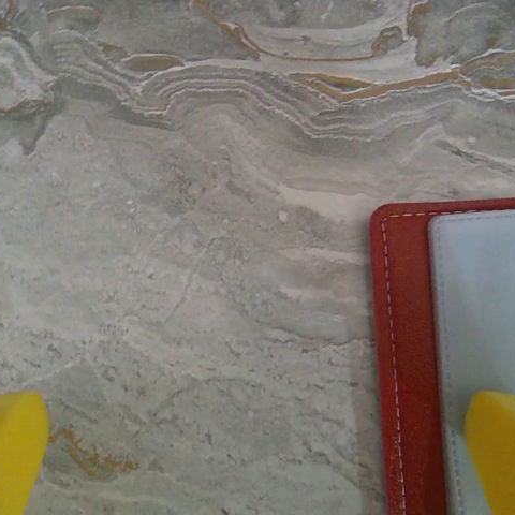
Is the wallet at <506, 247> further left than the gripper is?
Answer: No.
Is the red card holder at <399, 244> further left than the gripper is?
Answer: No.
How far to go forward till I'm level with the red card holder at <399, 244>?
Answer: 2.7 centimetres.
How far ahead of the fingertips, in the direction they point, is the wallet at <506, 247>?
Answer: 2.3 centimetres.
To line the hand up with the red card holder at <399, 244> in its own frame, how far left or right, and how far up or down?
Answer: Right 3.6 centimetres and up 3.0 centimetres.
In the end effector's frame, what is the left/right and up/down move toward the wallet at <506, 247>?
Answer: Right 6.0 centimetres and up 3.1 centimetres.
